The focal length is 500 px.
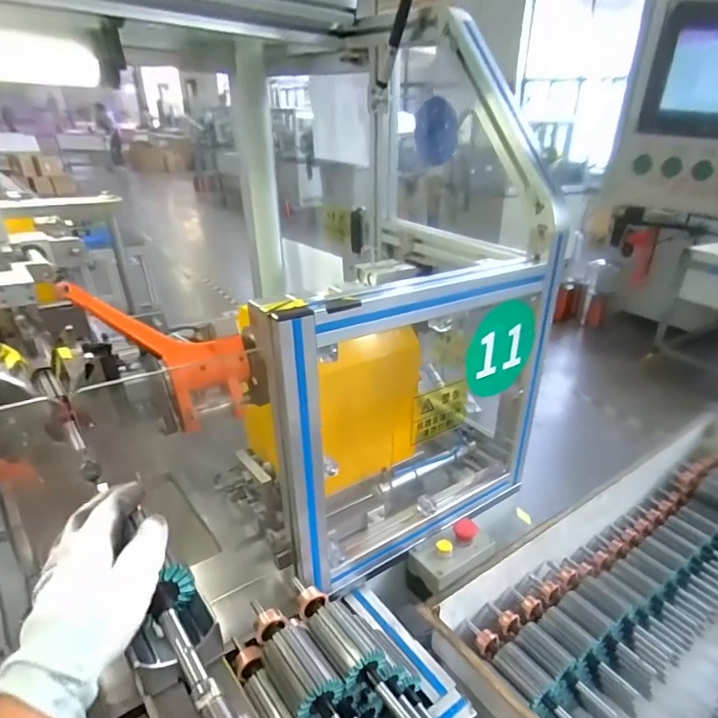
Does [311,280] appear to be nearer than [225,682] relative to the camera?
No

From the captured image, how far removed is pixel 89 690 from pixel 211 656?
8.4 centimetres

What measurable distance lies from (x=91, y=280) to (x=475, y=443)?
123.3 centimetres

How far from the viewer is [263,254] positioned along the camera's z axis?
1.33m

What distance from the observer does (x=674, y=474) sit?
45.03 inches

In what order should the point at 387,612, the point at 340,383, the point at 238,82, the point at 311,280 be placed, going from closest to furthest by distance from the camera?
1. the point at 387,612
2. the point at 340,383
3. the point at 238,82
4. the point at 311,280

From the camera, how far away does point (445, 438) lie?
3.078ft

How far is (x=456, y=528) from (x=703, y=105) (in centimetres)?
70.0

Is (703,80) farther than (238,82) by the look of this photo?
No

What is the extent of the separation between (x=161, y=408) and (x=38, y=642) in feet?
1.27

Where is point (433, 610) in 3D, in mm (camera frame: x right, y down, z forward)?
(110, 370, 685)

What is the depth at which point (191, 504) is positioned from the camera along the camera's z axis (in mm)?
852

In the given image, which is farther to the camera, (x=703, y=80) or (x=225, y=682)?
(x=703, y=80)

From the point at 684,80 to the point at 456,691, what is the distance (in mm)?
866

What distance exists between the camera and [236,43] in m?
1.14

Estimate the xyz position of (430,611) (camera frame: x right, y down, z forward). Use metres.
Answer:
(0.104, 0.363, 0.670)

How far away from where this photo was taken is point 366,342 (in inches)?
31.76

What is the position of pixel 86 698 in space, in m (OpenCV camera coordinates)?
(-0.158, 0.200, 0.288)

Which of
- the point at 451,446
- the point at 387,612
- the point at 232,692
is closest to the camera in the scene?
the point at 232,692

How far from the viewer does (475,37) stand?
2.539ft

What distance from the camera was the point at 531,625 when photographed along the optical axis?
2.340ft

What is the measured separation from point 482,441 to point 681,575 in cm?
49.4

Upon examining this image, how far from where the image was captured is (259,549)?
0.78m
